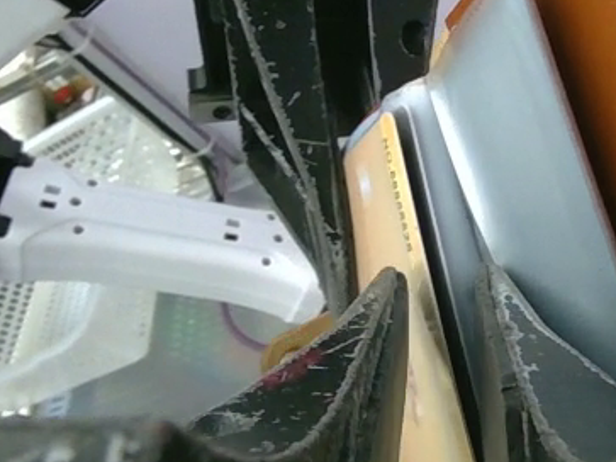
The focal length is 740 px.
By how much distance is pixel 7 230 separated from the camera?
457 millimetres

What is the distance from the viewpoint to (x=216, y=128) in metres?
0.85

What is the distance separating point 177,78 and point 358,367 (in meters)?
0.73

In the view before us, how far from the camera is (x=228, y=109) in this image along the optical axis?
24.6 centimetres

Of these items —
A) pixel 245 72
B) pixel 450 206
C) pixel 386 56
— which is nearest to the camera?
pixel 450 206

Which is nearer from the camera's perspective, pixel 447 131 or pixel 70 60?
pixel 447 131

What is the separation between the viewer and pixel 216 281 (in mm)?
483

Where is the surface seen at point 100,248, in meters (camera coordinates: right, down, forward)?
(-0.118, 0.009, 0.468)

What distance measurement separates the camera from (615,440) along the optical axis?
67 mm

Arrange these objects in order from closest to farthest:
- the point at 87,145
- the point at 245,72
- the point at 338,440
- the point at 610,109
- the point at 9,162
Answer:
the point at 338,440 < the point at 610,109 < the point at 245,72 < the point at 9,162 < the point at 87,145

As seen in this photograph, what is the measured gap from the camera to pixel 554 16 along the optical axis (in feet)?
0.40

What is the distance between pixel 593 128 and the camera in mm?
117

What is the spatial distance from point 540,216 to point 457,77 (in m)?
0.04

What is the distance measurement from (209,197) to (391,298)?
0.73 m

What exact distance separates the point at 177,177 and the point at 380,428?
0.76 meters

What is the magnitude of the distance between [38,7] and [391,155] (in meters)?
0.21

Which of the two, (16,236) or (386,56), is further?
(16,236)

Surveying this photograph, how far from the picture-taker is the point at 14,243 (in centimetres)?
45.9

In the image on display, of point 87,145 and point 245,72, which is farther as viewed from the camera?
point 87,145

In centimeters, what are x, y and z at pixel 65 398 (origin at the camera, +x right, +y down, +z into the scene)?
(-24.7, 17.3, 84.9)

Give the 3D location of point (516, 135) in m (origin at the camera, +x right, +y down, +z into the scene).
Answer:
(0.037, -0.017, 0.126)

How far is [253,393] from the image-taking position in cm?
8.8

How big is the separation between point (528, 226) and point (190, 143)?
743mm
